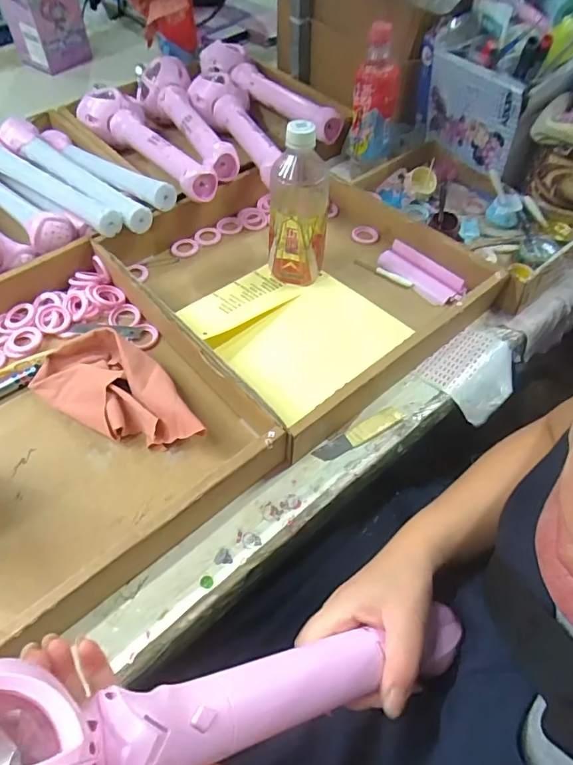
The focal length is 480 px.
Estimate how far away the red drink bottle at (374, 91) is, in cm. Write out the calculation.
Edges: (385, 20), (365, 162)
True span ≈ 21.0 cm
Span in pixels = √((385 − 365)² + (162 − 20)²) = 143 px
Depth = focal length × true span / span in pixels = 480 × 21.0 / 143 = 70.5 cm
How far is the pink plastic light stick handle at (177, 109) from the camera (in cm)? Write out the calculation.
Edges: (151, 61), (224, 182)
True span ≈ 22.0 cm
Span in pixels = √((224 − 151)² + (182 − 61)²) = 141 px
Depth = focal length × true span / span in pixels = 480 × 22.0 / 141 = 74.9 cm
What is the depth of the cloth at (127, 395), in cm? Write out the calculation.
Edges: (59, 346), (191, 437)
True span ≈ 16.4 cm
Span in pixels = √((191 − 59)² + (437 − 346)²) = 160 px
Depth = focal length × true span / span in pixels = 480 × 16.4 / 160 = 49.2 cm
